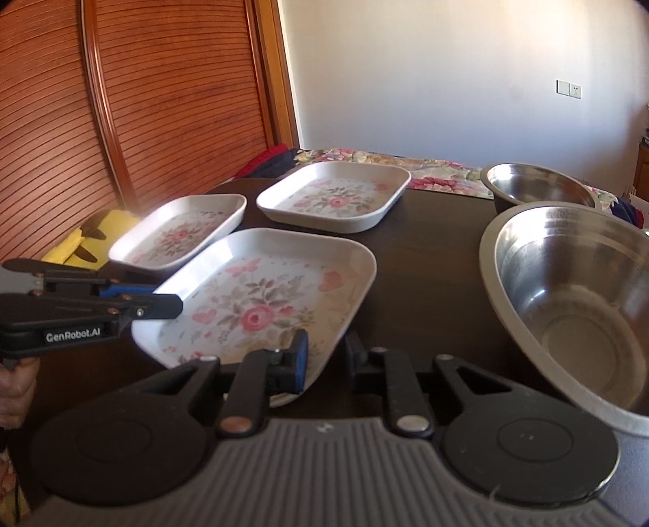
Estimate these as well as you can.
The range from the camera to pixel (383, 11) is 132 cm.
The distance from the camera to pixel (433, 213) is 27 cm.
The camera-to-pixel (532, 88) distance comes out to 121 cm.
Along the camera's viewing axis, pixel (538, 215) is 15 cm out.
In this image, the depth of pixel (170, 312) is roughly 17 cm.
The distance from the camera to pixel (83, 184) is 56 cm.
